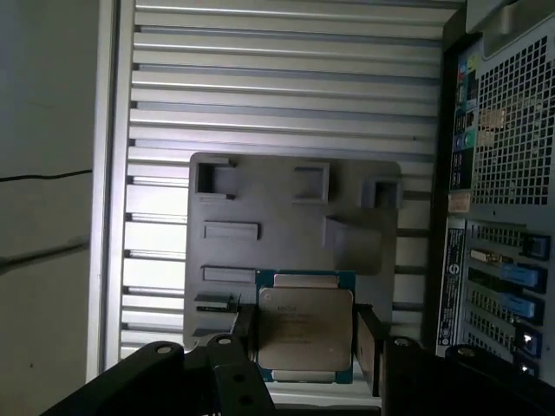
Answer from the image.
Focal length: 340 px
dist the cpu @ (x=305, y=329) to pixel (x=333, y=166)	22.7 centimetres
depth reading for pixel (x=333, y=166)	35.4 centimetres
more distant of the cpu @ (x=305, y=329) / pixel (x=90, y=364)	pixel (x=90, y=364)
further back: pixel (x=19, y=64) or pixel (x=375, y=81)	pixel (x=19, y=64)
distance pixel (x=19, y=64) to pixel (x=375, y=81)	138.7 centimetres
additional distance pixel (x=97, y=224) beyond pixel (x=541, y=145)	14.3 centimetres
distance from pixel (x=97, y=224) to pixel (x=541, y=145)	39.6 centimetres
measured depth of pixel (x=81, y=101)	121.0 centimetres
